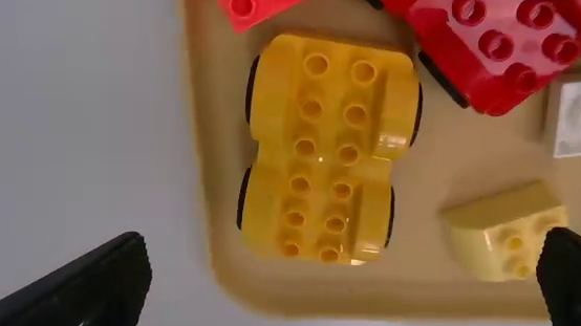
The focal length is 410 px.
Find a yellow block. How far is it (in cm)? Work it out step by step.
Location: (498, 231)
Endpoints: (452, 253), (567, 219)
Span in the image = √((567 - 452)² + (253 - 219)²) = 120 px
Actual span ≈ 5.3 cm
Depth = focal length · actual span / span in the image = 410 · 5.3 / 120 = 18.1 cm
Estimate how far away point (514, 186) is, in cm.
18.7
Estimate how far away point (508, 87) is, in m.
0.14
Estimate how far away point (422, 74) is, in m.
0.17
